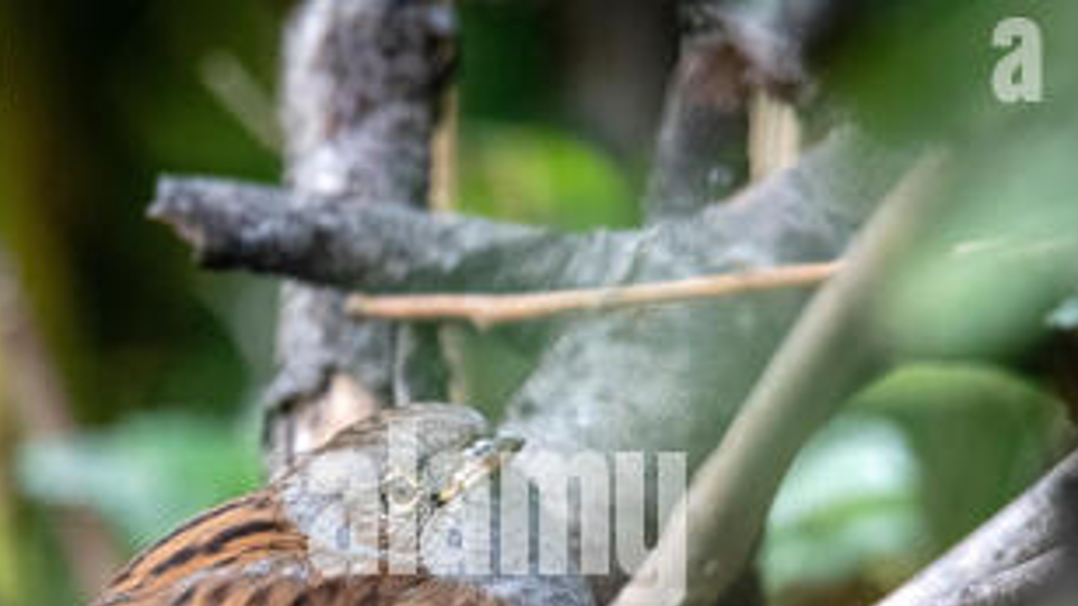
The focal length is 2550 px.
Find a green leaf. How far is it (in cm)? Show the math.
Pixel: (145, 471)
Edge pixels: (22, 481), (257, 460)
Size in the image = √((257 - 22)² + (481 - 460)²) = 236 px
Real size ≈ 4.8 cm
Depth = focal length · real size / size in the image = 2550 · 4.8 / 236 = 51.9 cm
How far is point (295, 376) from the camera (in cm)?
52.6
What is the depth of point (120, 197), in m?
0.589
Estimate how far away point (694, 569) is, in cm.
34.1
